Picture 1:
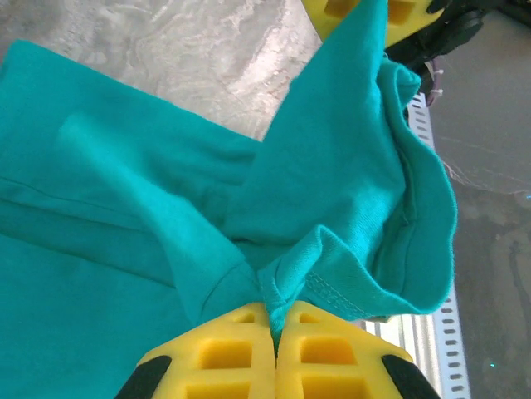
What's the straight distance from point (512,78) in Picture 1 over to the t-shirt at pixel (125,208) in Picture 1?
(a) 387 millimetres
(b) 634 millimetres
(b)
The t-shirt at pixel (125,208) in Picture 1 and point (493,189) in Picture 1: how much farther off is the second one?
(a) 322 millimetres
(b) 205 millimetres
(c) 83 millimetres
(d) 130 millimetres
(b)
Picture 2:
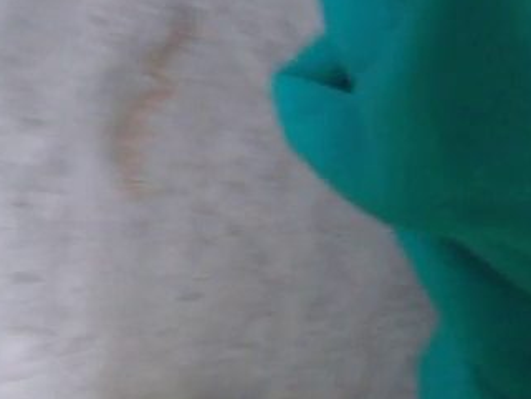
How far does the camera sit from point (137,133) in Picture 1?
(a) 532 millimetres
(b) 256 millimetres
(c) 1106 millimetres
(b)
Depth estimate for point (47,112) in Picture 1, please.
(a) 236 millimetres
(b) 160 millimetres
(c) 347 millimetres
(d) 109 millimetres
(a)
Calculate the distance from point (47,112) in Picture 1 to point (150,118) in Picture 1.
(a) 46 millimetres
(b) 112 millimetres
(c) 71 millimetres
(c)
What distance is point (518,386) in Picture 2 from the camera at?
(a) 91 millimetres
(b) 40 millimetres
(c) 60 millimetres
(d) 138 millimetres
(a)
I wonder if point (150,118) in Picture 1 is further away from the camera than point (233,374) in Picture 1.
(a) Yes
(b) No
(a)
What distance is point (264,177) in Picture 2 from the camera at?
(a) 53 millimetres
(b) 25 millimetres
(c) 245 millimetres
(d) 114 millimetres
(d)
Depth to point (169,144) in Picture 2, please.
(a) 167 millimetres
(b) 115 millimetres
(b)
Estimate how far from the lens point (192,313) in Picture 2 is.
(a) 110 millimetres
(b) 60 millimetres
(a)
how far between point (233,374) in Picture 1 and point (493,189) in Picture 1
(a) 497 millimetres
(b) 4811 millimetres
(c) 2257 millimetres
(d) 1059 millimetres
(a)
